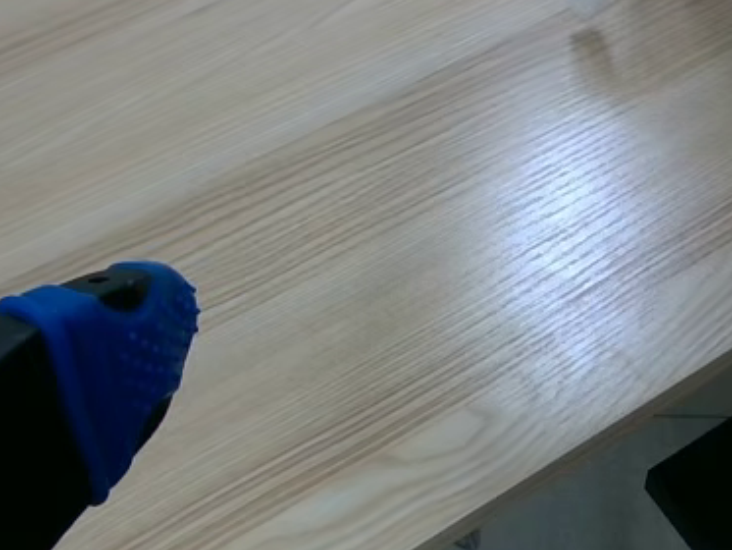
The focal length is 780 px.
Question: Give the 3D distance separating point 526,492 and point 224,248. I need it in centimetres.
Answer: 16.9 centimeters

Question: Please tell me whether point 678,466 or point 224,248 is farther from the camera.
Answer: point 678,466

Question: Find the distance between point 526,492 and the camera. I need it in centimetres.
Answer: 26.5 centimeters

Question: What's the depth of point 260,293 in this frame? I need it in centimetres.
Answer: 33.1 centimeters

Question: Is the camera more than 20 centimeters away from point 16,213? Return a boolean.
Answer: true

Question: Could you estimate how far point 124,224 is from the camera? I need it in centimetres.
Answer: 37.1 centimeters

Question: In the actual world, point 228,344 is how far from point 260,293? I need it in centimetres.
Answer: 2.6 centimeters

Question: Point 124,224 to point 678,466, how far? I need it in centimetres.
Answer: 36.6 centimeters

